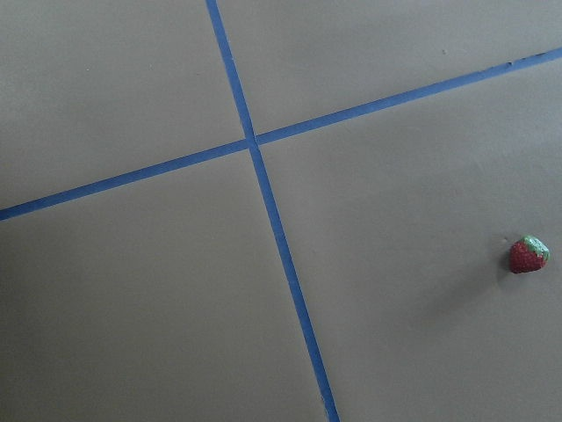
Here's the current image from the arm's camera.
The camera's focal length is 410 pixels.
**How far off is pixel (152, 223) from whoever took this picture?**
0.388 m.

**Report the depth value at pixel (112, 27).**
Its depth is about 0.401 m.

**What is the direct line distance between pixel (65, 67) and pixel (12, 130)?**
That's roughly 0.080 m.

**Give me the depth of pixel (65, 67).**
It's about 0.398 m away.

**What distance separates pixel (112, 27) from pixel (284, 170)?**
0.221 m

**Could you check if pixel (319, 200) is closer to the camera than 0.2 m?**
no

